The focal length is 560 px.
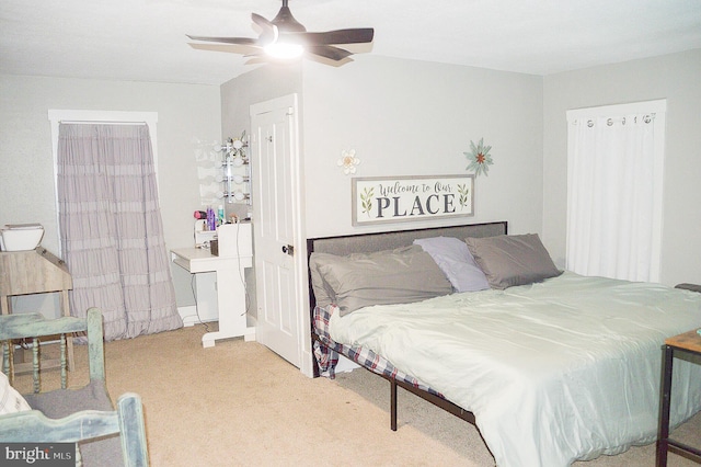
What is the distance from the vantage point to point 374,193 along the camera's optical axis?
13.8ft

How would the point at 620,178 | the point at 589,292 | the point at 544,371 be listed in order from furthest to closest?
the point at 620,178
the point at 589,292
the point at 544,371

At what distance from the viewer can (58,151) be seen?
4.81 meters

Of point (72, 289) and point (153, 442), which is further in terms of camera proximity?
point (72, 289)

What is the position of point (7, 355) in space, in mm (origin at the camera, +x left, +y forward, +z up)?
(1471, 2383, -523)

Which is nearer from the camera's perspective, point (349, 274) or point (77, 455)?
point (77, 455)

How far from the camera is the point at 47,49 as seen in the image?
12.3 feet

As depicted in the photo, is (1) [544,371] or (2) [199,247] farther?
(2) [199,247]

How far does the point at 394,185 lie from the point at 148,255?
244 cm

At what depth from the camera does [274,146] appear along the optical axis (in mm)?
4262

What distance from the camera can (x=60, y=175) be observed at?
15.8 ft

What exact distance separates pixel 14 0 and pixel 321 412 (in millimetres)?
2763

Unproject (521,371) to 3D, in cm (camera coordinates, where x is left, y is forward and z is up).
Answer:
(-73, 238, -59)

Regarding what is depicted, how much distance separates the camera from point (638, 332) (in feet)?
9.25

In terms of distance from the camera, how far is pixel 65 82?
15.9 ft

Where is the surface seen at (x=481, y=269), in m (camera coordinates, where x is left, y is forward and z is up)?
(-0.96, 4.06, -0.26)

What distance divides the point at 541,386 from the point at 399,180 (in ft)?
7.47

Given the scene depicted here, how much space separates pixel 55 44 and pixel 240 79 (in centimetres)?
160

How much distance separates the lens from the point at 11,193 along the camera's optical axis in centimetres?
473

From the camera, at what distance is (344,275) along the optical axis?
358 centimetres

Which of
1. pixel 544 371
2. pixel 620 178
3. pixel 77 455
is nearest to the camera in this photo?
pixel 77 455

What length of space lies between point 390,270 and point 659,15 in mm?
2158

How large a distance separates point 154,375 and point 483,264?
2.55 meters
